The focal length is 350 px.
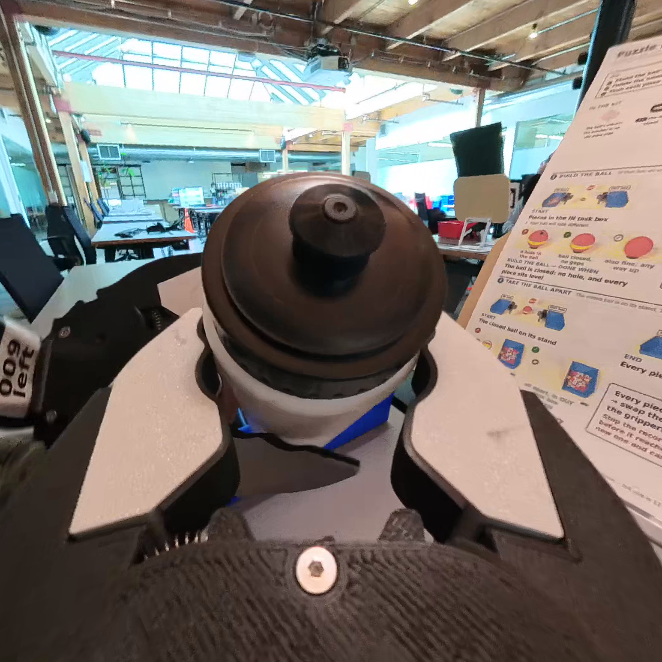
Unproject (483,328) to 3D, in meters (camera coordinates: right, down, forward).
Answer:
(0.170, -0.003, 0.395)

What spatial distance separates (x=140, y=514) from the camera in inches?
2.33

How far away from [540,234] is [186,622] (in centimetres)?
43.8

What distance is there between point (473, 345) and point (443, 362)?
0.015m

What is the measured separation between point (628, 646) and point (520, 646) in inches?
0.66

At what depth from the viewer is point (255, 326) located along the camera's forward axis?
0.250 feet

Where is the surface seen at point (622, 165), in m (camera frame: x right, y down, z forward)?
(0.280, -0.160, 0.346)

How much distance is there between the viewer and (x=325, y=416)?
10.0 centimetres

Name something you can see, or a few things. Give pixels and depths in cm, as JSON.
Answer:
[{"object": "black cap", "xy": [323, 270], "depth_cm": 7.7}]

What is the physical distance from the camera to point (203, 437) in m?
0.073

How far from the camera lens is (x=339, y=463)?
14.2 cm

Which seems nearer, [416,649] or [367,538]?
[416,649]

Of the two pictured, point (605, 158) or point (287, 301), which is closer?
point (287, 301)

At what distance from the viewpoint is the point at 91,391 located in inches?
6.03

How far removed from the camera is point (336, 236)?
0.075 metres

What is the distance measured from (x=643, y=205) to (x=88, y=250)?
3316 millimetres

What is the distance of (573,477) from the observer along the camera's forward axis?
70 millimetres

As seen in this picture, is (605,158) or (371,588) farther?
(605,158)
